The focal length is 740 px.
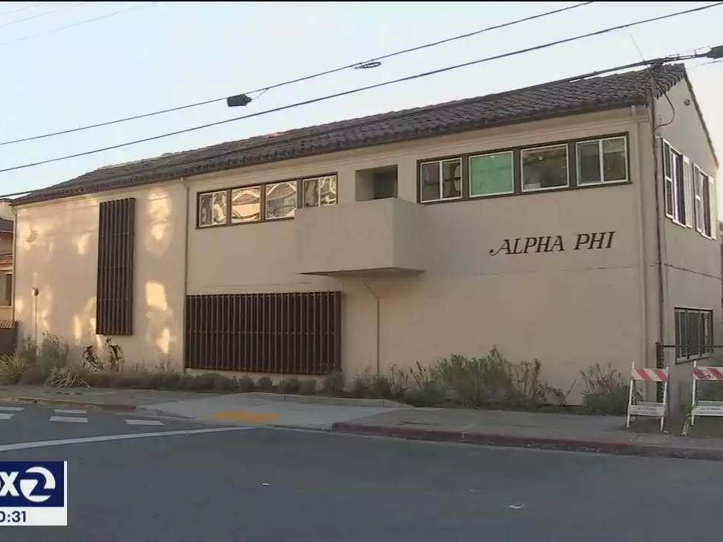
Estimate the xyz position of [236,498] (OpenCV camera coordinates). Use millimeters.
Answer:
(-1275, 2334, 7641)

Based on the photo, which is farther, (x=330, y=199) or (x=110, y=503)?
(x=330, y=199)

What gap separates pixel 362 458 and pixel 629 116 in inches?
350

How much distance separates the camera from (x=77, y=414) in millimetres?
16075

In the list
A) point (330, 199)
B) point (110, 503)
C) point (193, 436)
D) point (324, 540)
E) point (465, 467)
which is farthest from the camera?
point (330, 199)

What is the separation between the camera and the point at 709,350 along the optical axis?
1899 centimetres

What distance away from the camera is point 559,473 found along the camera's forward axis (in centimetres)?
928

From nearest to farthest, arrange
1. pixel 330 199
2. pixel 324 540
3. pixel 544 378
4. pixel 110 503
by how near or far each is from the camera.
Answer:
pixel 324 540
pixel 110 503
pixel 544 378
pixel 330 199

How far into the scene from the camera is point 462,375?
15919mm

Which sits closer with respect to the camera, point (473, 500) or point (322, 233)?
point (473, 500)

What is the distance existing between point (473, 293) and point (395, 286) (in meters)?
2.07

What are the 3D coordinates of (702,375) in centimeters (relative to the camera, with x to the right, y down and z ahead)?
(571, 175, 1219)

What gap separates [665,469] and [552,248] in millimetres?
6624

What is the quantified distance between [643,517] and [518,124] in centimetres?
1052

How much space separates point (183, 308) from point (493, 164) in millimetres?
10220

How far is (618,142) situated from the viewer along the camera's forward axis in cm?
1484

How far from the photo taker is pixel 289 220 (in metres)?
19.4

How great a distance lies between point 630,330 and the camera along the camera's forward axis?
14.4 metres

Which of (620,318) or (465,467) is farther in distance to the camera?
(620,318)

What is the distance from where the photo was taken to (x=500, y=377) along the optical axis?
15601 millimetres

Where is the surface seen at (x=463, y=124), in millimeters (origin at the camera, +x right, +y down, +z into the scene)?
(2264, -3249, 16346)

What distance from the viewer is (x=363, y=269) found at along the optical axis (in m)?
16.5

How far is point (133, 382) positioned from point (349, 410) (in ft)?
27.6
